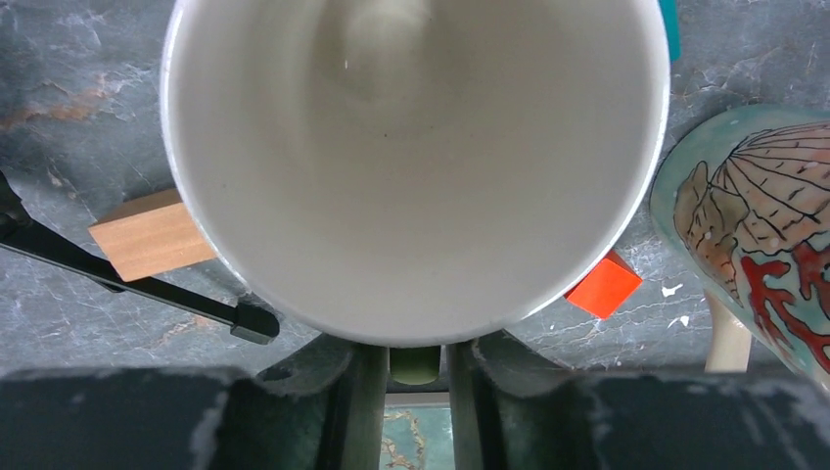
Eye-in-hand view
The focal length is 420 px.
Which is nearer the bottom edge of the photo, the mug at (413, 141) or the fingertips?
The fingertips.
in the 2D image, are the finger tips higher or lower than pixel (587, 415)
Higher.
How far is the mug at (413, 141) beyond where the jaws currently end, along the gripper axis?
Around 29 mm.
